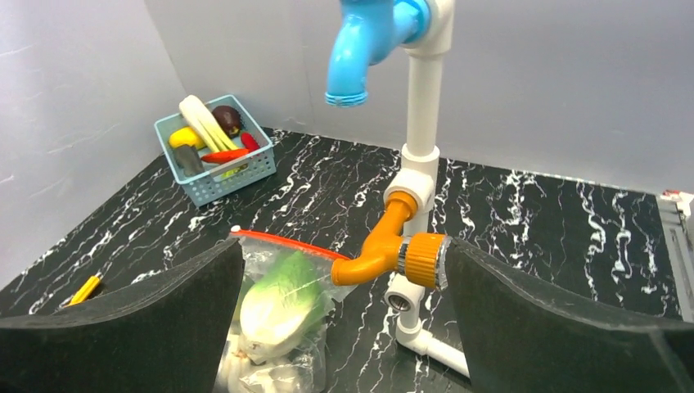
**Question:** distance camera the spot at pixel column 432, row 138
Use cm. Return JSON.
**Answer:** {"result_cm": 30.4}

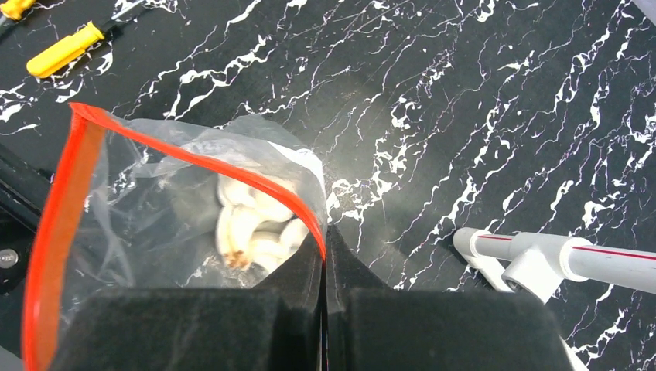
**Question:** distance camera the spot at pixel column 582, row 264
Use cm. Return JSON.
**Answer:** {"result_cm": 24.4}

